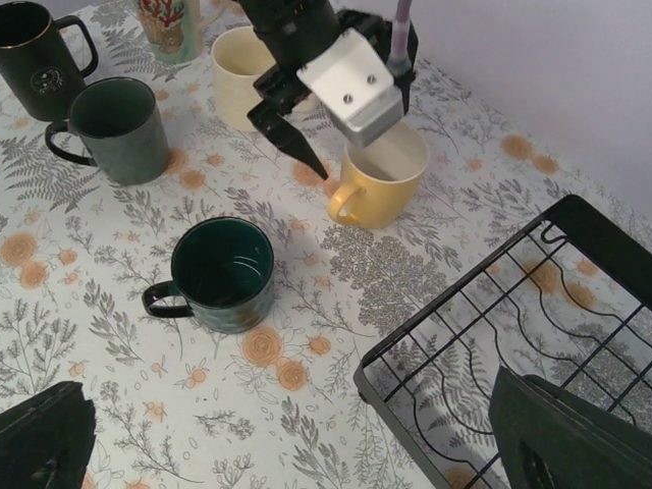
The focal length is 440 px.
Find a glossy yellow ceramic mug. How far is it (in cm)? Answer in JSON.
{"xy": [384, 167], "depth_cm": 46.8}
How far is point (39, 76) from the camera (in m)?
0.506
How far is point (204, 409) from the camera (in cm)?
39.9
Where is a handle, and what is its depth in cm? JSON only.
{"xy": [75, 20], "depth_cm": 52.7}
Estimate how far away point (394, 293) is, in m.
0.455
